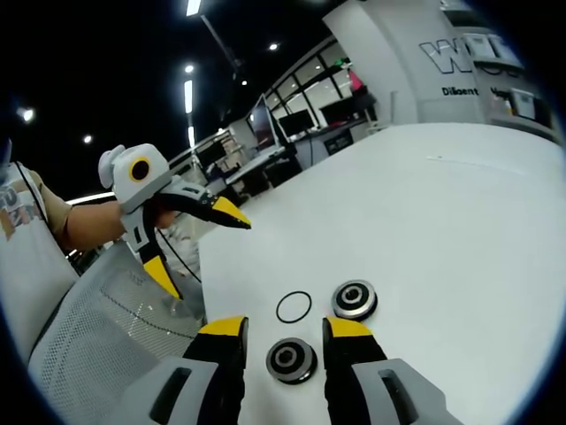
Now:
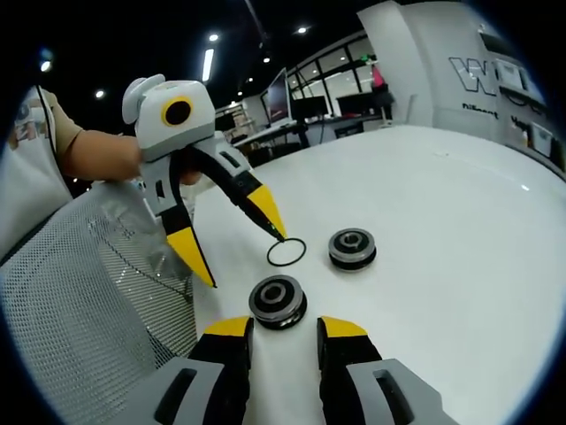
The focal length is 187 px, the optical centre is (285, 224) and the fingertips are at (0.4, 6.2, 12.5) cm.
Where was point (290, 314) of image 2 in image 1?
[303, 373]
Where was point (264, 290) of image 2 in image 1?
[278, 354]
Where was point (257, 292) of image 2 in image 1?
[272, 356]
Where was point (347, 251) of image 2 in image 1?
[349, 308]
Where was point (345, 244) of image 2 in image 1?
[347, 301]
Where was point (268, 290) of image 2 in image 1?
[281, 354]
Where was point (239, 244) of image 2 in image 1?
[248, 294]
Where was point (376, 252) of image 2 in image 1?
[377, 299]
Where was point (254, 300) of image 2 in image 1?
[270, 363]
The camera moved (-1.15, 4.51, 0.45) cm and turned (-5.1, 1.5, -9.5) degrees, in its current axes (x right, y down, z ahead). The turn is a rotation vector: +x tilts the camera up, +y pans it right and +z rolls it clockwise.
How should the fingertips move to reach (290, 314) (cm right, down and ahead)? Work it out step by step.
Same point in image 1: (303, 373)
Lens distortion: too large to triangulate
Estimated depth: about 11.8 cm
Right of the camera: about 0.4 cm
Down from the camera: about 6.1 cm
Offset = (right, down, depth) - fingertips = (0.4, 6.1, 11.8) - (0.4, 6.2, 12.5) = (0.0, -0.1, -0.7) cm
Is that point where the fingertips would close? yes
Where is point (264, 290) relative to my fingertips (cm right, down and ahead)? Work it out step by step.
Same point in image 1: (278, 354)
Lens distortion: too large to triangulate
Estimated depth: about 13.5 cm
Right of the camera: about -1.5 cm
Down from the camera: about 5.0 cm
Offset = (right, down, depth) - fingertips = (-1.5, 5.0, 13.5) - (0.4, 6.2, 12.5) = (-1.9, -1.2, 1.0) cm
Is that point where the fingertips would close? maybe
